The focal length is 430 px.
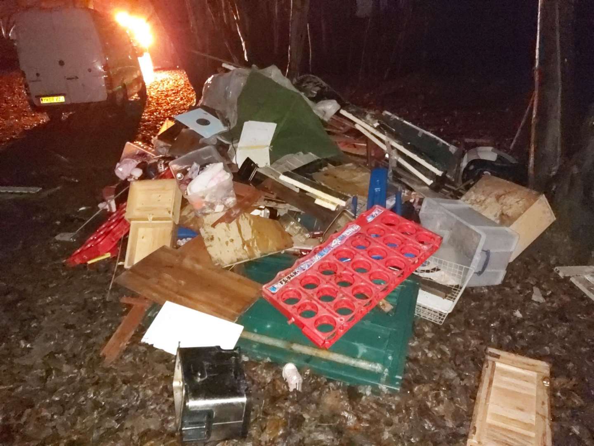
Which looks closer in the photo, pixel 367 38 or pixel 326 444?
pixel 326 444

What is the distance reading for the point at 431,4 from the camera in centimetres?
596

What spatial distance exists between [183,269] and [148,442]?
1045 millimetres

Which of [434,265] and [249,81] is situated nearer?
[434,265]

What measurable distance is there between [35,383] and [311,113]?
2.69 m

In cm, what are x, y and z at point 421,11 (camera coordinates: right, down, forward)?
(174, -294, 597)

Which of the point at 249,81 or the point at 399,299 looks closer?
the point at 399,299

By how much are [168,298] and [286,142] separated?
1.59 meters

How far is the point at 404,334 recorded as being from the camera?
2330 mm

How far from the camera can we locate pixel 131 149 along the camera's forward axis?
12.8ft

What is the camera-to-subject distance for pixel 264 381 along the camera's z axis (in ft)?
7.26

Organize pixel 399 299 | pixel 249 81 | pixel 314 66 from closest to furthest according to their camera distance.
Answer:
pixel 399 299
pixel 249 81
pixel 314 66

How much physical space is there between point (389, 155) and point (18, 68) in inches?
330

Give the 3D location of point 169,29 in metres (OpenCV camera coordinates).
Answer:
(-1.46, -2.22, 4.93)

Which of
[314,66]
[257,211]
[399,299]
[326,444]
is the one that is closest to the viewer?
[326,444]

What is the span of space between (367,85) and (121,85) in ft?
10.9

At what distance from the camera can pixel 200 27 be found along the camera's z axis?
191 inches

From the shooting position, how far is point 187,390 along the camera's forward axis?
71.1 inches

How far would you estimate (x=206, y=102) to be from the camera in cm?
421

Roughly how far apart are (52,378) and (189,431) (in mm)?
944

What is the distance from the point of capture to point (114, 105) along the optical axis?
199 inches

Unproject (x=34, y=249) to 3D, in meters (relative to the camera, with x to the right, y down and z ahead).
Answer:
(-1.95, 0.19, 3.18)

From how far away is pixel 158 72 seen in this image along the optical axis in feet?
25.8
